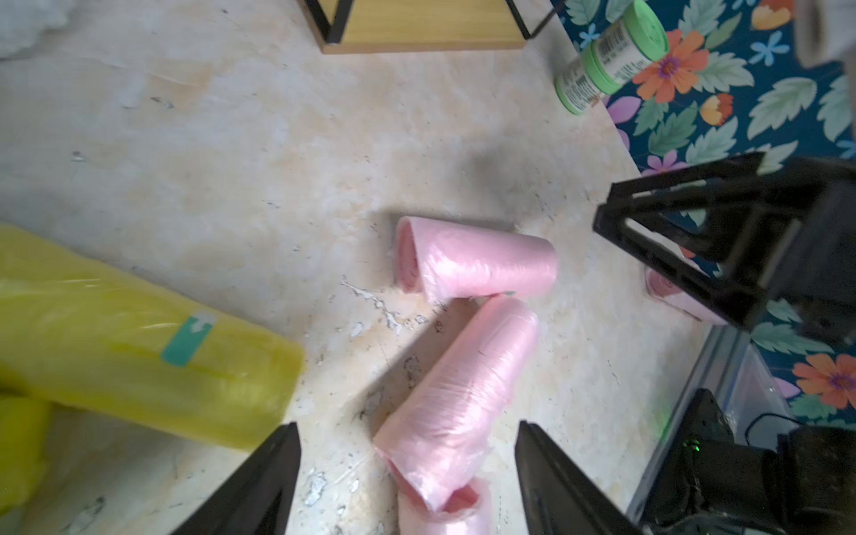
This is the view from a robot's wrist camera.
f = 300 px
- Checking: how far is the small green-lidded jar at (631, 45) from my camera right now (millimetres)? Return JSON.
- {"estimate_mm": 342}
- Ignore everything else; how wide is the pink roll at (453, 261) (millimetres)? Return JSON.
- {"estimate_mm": 49}
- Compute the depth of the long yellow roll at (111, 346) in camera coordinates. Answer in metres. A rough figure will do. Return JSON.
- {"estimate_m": 0.12}
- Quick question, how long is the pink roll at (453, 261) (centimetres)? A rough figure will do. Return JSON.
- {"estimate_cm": 13}
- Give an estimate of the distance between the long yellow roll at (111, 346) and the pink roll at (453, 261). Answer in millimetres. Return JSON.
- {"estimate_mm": 172}
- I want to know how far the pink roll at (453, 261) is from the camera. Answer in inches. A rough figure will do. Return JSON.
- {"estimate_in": 8}
